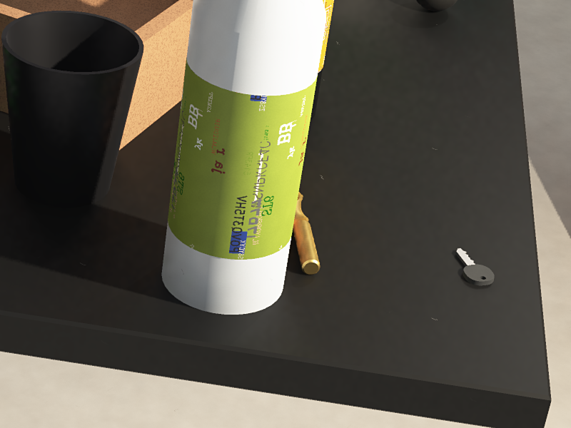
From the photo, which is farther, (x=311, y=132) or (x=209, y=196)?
(x=311, y=132)

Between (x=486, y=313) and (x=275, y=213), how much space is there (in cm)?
16.0

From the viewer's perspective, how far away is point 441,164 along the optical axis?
121.3 centimetres

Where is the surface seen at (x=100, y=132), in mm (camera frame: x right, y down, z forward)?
(-117, -52, 1067)

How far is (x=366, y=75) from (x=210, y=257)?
0.366 m

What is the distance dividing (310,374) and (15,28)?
297 millimetres

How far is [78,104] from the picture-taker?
1045 millimetres

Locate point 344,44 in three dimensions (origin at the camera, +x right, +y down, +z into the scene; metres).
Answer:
(0.048, -0.137, 1.362)

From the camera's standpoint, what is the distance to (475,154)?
1.232 metres

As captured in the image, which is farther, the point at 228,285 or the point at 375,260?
the point at 375,260

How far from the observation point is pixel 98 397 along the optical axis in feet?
7.439

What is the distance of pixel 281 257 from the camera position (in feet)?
3.338

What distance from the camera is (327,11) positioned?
1196mm

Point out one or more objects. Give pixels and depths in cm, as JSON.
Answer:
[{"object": "cup", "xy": [68, 105], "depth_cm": 104.4}, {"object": "key", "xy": [475, 270], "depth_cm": 109.0}]

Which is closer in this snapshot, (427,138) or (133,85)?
(133,85)

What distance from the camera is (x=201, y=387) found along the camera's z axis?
7.599 ft

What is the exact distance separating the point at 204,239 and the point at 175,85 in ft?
0.842

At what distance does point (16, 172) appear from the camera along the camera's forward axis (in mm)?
1100
